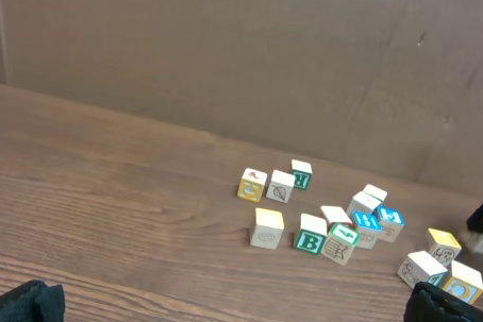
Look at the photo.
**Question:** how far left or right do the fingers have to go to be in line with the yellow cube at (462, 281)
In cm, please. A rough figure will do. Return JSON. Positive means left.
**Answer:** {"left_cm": -25}

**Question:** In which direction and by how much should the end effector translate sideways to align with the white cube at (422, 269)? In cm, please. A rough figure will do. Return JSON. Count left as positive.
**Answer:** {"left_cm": -21}

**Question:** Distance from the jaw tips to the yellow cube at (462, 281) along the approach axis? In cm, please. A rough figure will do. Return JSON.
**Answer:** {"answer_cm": 20}

